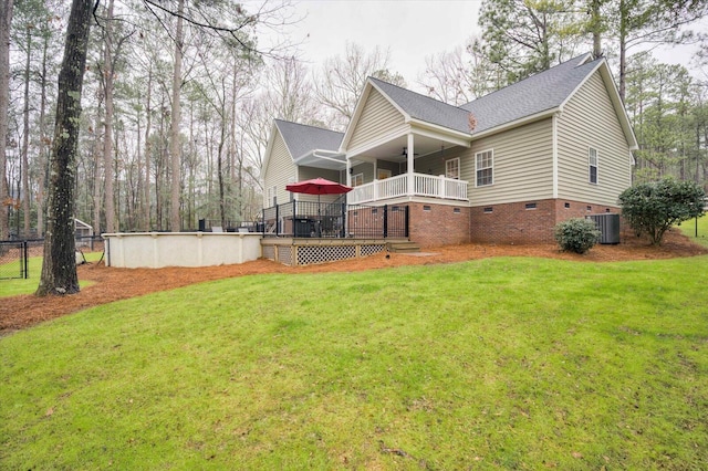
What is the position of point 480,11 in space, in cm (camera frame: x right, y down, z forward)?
(827, -1462, 2070)

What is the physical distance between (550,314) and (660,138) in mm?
33222

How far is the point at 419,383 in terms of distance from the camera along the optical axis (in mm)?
2848

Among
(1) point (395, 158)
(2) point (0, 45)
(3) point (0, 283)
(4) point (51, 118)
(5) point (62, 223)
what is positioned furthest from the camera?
(4) point (51, 118)

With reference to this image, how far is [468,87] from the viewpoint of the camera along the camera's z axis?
80.3ft

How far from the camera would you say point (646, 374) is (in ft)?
9.53

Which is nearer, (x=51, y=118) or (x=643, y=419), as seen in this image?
(x=643, y=419)

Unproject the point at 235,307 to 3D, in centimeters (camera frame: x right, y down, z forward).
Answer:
(-187, 114, 500)

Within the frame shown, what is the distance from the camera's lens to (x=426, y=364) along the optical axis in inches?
123

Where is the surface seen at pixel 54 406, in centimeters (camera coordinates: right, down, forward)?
(-258, 148, 274)

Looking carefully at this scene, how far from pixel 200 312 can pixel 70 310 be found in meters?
2.52

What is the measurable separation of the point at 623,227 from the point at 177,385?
16472 mm

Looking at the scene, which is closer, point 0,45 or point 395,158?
point 0,45

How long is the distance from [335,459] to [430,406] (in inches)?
35.2

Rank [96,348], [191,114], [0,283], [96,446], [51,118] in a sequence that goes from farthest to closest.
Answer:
[191,114] → [51,118] → [0,283] → [96,348] → [96,446]

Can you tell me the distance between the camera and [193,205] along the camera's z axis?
97.8ft

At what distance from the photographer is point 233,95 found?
78.5 feet

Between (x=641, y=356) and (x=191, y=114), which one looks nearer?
(x=641, y=356)

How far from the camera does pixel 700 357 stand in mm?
3088

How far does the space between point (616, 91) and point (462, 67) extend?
13851 mm

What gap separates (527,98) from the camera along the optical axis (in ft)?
41.1

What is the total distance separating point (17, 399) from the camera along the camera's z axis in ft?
9.38

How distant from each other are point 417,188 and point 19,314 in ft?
34.9
